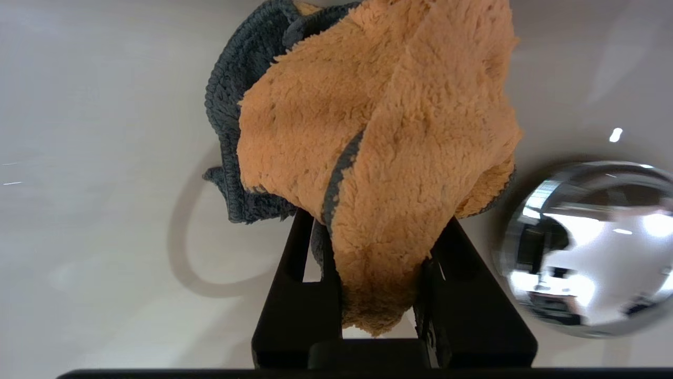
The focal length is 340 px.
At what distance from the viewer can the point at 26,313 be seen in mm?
139

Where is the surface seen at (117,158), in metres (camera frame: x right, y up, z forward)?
(-0.088, 0.015, 0.135)

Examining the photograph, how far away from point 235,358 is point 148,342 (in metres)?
0.039

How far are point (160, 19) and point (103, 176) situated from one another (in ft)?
0.213

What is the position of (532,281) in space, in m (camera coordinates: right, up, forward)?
(0.078, -0.035, 0.136)

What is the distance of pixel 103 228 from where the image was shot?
0.140 m

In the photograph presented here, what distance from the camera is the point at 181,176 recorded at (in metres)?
0.138

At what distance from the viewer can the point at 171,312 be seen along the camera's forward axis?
0.149 metres

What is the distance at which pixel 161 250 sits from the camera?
0.144 metres

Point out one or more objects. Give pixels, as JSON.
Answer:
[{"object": "fluffy orange terry towel", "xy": [389, 147]}]

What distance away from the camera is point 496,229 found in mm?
135

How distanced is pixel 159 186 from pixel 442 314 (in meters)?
0.119

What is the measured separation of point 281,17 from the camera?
101 mm

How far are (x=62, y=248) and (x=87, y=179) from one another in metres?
0.031

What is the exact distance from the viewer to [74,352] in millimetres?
145
